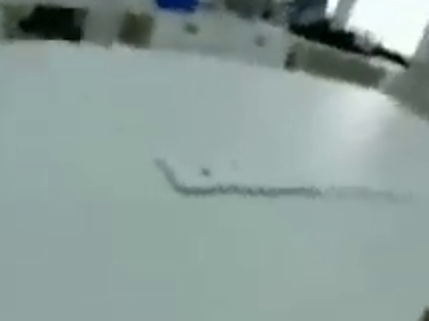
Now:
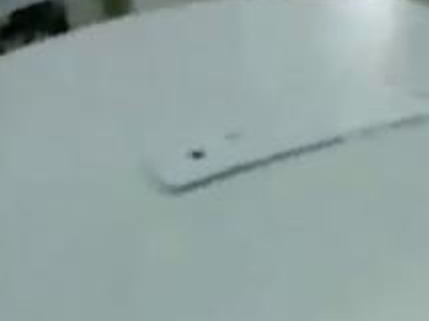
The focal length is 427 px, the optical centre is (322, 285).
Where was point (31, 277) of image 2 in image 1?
[45, 215]
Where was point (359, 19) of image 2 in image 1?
[352, 108]
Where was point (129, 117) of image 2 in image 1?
[146, 127]
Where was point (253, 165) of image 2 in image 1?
[246, 192]
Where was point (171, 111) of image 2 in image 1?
[183, 134]
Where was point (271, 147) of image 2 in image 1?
[263, 183]
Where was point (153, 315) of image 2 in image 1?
[149, 269]
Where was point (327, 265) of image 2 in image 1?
[295, 273]
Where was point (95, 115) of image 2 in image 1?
[117, 117]
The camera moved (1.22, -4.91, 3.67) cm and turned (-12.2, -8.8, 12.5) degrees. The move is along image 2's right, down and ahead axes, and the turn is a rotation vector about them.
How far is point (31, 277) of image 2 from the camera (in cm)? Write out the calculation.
Same point in image 1: (45, 215)
Lens distortion: too large to triangulate
Depth by eye ≈ 18.1 cm
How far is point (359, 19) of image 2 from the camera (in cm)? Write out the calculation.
Same point in image 1: (352, 108)
Lens distortion: too large to triangulate
Depth by eye ≈ 59.7 cm
